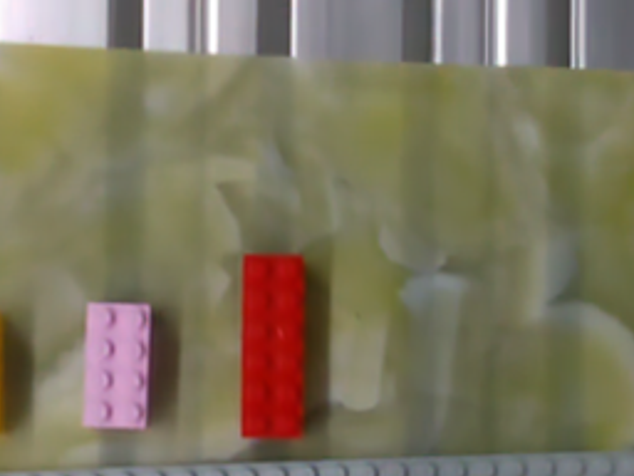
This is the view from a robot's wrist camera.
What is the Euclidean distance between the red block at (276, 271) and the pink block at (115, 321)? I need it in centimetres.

Roughly 4.2 cm.

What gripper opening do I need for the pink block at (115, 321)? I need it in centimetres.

Roughly 1.5 cm.

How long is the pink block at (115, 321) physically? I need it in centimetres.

Roughly 3.0 cm.

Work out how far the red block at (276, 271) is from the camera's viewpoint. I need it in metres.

Roughly 0.284 m.

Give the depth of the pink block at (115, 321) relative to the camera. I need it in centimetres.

Roughly 28.1 cm.

